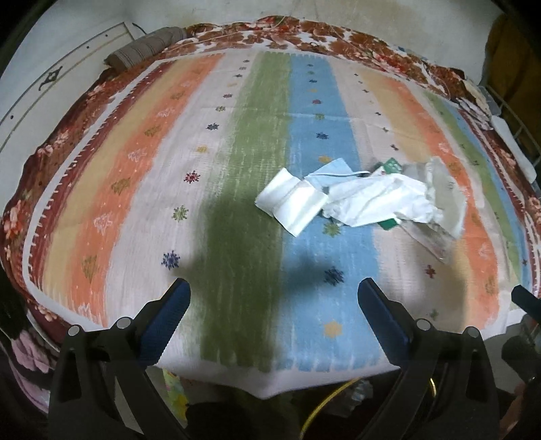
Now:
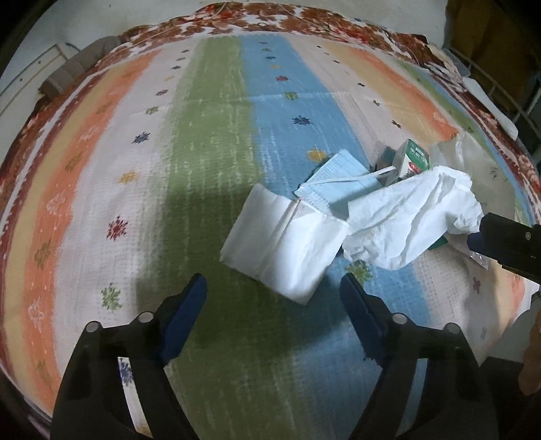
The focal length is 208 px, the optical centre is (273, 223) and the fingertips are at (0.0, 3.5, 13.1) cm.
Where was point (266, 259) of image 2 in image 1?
[278, 207]
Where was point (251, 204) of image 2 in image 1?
[277, 178]
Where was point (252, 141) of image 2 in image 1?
[286, 144]
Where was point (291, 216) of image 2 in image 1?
[297, 187]
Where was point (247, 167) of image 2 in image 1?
[280, 159]
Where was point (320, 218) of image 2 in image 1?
[313, 190]
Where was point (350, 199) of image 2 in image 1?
[333, 184]
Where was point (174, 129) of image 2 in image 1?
[237, 126]
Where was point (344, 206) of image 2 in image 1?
[330, 189]
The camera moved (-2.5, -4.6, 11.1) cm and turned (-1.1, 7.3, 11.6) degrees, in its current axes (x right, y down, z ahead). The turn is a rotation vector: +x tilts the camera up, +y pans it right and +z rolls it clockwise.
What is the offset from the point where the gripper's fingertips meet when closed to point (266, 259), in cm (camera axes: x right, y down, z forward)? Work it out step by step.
Same point in image 1: (278, 207)
Lens distortion: small
With the camera's turn undone = (278, 207) rotated by (1.1, -7.3, -11.6) degrees = (248, 205)
Parallax in y = 205 - 259 = -54 px
Pixels from centre = 205 - 223 = -18 px
Depth = (focal length × move down - pixels from centre × move ahead) / parallax = (208 × (-4.6) - (-18) × 11.1) / (-54) = (-956.8 - (-199.8)) / (-54) = -757 / (-54) = 14.0 cm
Right of the camera = (x - centre x) × depth / focal length = (266 - 273) × 14.0 / 208 = -0.5 cm
Down from the camera = (y - centre y) × depth / focal length = (259 - 223) × 14.0 / 208 = 2.4 cm
From the fingertips = (right, down, depth) - fingertips = (-0.5, 2.4, 14.0) - (0.0, 3.5, 13.1) = (-0.5, -1.1, 0.9) cm
Between the fingers? maybe
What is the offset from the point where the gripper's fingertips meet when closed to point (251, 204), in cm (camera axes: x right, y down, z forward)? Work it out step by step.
Same point in image 1: (277, 178)
Lens distortion: small
With the camera's turn undone = (277, 178) rotated by (1.1, -7.3, -11.6) degrees = (241, 176)
Parallax in y = 176 - 204 = -28 px
Pixels from centre = 176 - 223 = -47 px
Depth = (focal length × move down - pixels from centre × move ahead) / parallax = (208 × (-4.6) - (-47) × 11.1) / (-28) = (-956.8 - (-521.7)) / (-28) = -435.1 / (-28) = 15.5 cm
Right of the camera = (x - centre x) × depth / focal length = (251 - 273) × 15.5 / 208 = -1.6 cm
Down from the camera = (y - centre y) × depth / focal length = (204 - 223) × 15.5 / 208 = -1.4 cm
From the fingertips = (right, down, depth) - fingertips = (-1.6, -1.4, 15.5) - (0.0, 3.5, 13.1) = (-1.6, -4.9, 2.4) cm
Between the fingers? no
